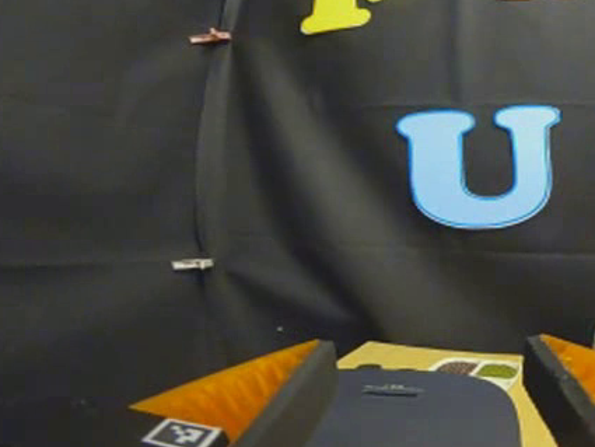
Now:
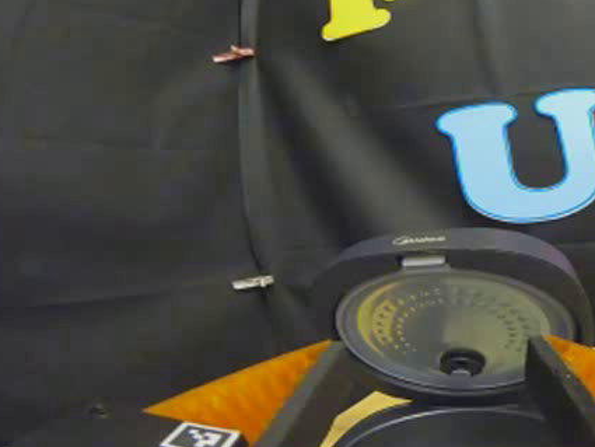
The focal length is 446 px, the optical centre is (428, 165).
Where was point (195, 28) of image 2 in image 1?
[179, 8]
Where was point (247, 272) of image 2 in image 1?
[187, 253]
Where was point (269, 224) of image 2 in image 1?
[216, 207]
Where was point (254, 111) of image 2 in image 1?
[220, 94]
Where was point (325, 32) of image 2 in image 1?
[304, 26]
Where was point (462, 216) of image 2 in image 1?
[407, 217]
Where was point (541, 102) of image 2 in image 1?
[500, 115]
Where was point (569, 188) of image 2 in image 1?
[514, 199]
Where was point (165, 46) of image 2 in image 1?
[145, 18]
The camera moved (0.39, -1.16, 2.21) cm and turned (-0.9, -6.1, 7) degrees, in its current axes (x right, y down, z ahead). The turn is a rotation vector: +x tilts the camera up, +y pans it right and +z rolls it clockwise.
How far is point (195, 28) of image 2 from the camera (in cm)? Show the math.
In image 1: (179, 8)
Lens distortion: too large to triangulate
Estimated depth ≈ 103.6 cm
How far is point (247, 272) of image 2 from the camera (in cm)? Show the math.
In image 1: (187, 253)
Lens distortion: too large to triangulate
Estimated depth ≈ 104.8 cm
